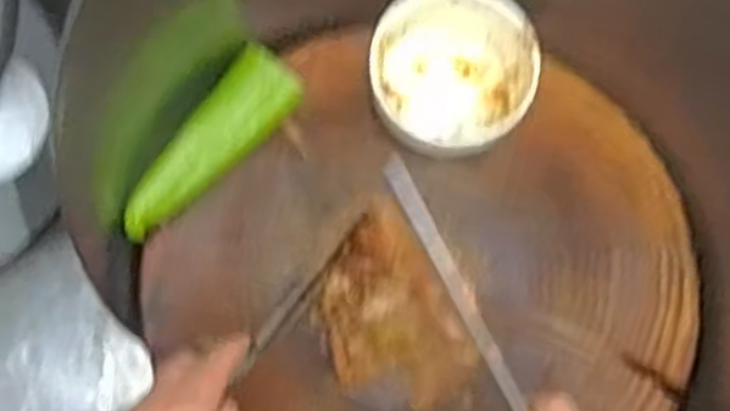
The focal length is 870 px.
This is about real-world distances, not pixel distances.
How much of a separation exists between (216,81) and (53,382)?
0.834ft

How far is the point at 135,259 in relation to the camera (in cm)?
56.7

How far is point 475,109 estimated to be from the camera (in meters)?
0.604

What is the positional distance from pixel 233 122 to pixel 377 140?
101 millimetres

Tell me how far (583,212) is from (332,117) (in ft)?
0.600

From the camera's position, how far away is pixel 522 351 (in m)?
0.573

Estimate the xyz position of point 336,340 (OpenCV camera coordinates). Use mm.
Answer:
(-18, 88, 563)

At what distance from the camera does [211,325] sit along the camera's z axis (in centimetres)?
55.9

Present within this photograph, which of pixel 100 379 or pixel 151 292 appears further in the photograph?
pixel 100 379

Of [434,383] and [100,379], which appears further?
[100,379]

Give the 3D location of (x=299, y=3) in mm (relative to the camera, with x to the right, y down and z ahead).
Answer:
(-49, -151, 655)

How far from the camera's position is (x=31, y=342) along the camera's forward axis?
0.630 m

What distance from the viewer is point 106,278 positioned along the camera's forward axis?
55.8 cm

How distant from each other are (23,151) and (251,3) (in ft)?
0.730

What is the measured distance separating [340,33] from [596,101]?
18.5 cm

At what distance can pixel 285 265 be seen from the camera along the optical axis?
57.5cm

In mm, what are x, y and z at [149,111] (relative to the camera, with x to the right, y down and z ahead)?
(-141, -61, 564)

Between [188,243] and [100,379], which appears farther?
[100,379]

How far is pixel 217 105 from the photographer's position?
22.54 inches

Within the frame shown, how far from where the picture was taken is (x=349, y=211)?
1.952 feet

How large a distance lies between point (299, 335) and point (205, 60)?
193 millimetres
